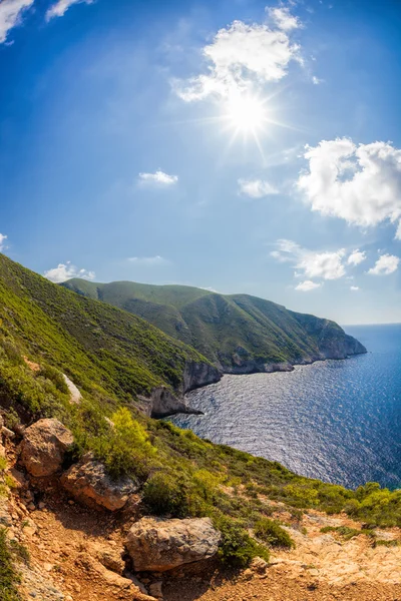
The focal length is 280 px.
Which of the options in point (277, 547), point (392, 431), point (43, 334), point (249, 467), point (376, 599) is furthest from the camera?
point (392, 431)

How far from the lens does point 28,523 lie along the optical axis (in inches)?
346

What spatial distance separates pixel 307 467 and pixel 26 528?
55.5m

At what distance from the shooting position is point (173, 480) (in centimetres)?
1191

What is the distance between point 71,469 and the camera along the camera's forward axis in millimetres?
11047

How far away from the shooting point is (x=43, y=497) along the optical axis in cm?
1021

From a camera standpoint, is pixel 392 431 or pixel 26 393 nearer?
pixel 26 393

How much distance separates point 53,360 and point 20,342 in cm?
947

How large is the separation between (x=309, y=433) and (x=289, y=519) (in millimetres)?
54271

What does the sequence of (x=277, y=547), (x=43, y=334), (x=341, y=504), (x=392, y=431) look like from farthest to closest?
(x=392, y=431) → (x=43, y=334) → (x=341, y=504) → (x=277, y=547)

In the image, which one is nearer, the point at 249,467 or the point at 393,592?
the point at 393,592

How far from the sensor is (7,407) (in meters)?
12.6

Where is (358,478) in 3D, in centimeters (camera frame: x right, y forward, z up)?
(2721, 4741, -3067)

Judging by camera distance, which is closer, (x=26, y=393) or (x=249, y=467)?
(x=26, y=393)

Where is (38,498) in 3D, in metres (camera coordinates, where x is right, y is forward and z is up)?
(-5.96, 10.12, -7.29)

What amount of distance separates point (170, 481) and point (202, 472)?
1337cm

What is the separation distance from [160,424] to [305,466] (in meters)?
29.0

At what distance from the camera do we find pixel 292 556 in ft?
38.8

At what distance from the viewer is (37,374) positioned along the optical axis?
19.3 meters

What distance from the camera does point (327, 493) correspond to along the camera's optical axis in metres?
27.6

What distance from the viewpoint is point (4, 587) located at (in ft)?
20.3

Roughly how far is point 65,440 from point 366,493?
33.4 metres

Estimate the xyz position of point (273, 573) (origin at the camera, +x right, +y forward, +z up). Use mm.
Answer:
(2642, 10000, -9931)
